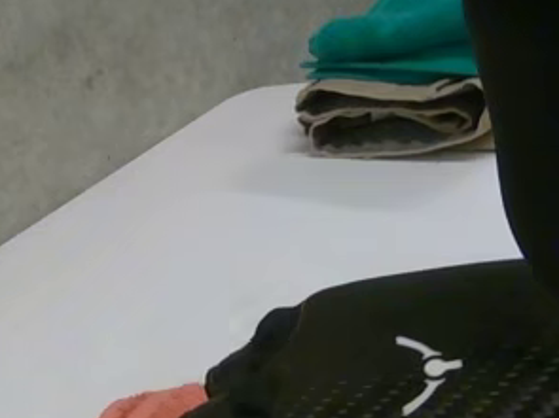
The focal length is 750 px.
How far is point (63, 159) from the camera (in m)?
0.814
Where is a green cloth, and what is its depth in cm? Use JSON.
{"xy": [410, 42], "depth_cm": 59.0}
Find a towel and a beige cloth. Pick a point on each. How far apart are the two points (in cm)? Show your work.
Towel: pixel (393, 93), depth: about 59.5 cm
Beige cloth: pixel (351, 118), depth: about 65.1 cm
Difference in the image plane: about 2.4 cm
Depth difference = 65.1 - 59.5 = 5.6 cm
Straight-line distance = sqrt(difference in the image plane^2 + depth difference^2) = sqrt(2.4^2 + 5.6^2) = 6.1 cm
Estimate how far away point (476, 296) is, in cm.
18.7
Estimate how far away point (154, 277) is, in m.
0.563
